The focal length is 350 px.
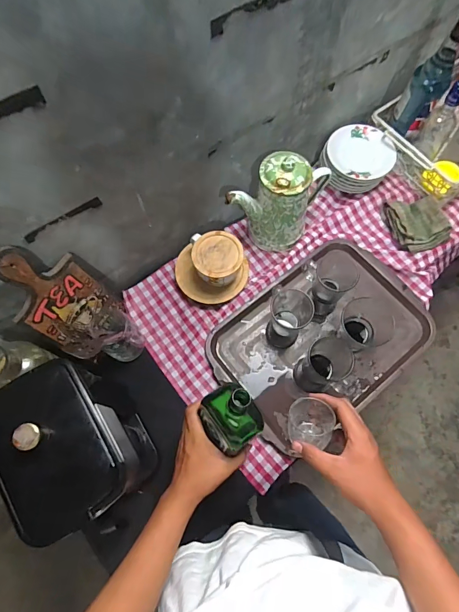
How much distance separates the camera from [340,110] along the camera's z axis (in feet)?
2.589

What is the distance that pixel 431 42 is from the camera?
766 millimetres

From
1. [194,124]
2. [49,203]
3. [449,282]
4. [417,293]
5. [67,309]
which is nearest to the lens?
[49,203]

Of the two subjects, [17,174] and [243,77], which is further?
[243,77]

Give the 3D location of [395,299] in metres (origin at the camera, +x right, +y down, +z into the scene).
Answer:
(0.355, -0.014, 0.750)

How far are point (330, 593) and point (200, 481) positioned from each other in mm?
215

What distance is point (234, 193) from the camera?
64.5 cm

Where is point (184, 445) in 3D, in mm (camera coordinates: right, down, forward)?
(-66, 207, 517)

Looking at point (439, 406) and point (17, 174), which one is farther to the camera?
point (439, 406)

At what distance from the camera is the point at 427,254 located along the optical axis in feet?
2.503

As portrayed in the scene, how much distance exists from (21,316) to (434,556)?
0.622 metres

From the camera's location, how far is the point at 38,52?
1.153ft

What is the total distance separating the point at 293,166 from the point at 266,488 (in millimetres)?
590

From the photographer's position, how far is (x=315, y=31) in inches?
21.79

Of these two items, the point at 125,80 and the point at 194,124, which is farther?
the point at 194,124

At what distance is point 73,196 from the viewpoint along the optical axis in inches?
20.44

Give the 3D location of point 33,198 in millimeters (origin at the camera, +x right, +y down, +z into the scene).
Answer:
(-268, -147, 477)

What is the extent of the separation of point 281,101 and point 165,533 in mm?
710

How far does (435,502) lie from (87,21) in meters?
1.626

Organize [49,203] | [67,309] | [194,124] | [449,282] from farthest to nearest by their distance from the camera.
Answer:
[449,282]
[67,309]
[194,124]
[49,203]

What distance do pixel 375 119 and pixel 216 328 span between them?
0.603m

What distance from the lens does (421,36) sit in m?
0.741

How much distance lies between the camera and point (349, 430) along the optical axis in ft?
1.379
